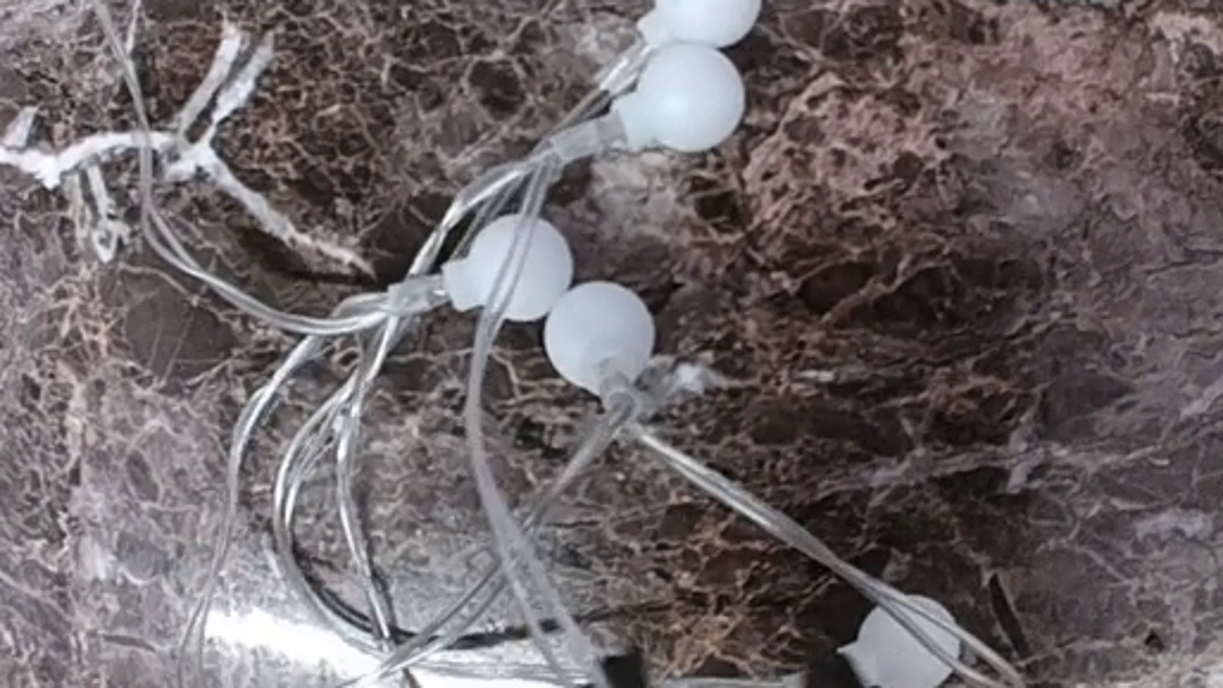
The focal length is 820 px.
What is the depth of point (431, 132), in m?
0.126
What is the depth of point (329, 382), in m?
0.127
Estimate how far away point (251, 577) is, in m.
0.128
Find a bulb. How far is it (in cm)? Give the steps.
Location: (603, 334)
Endpoints: (551, 312), (649, 361)
Size in pixels = sqrt((649 - 551)^2 + (361 - 312)^2) = 110 px
Real size: about 1.6 cm
Distance = focal length * real size / size in pixels = 820 * 1.6 / 110 = 11.9 cm
